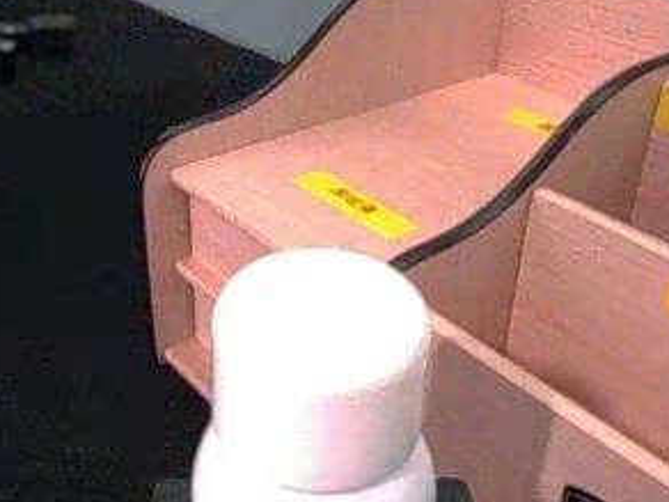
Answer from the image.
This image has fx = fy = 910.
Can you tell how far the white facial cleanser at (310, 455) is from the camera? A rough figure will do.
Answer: 129 mm
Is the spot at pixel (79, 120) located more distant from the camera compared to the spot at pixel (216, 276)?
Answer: Yes
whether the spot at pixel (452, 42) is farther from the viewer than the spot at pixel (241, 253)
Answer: Yes
